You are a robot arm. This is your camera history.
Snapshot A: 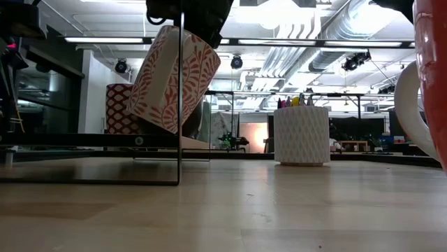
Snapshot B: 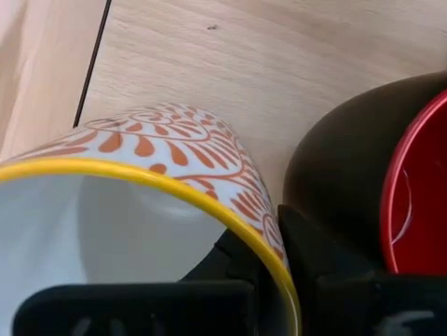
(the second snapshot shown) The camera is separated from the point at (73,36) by 228 mm.
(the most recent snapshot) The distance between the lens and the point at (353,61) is 187 mm.
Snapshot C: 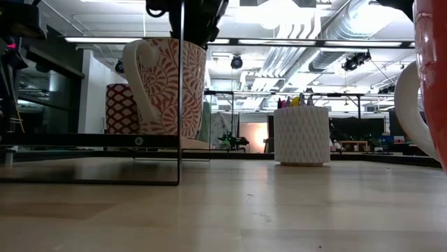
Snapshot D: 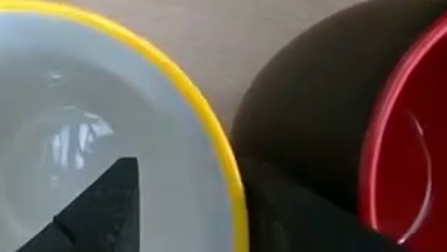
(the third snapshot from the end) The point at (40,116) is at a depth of 225 mm.
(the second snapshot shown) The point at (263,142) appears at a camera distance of 183 mm.
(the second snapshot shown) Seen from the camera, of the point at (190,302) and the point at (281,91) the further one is the point at (281,91).
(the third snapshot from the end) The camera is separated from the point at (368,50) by 188 mm.
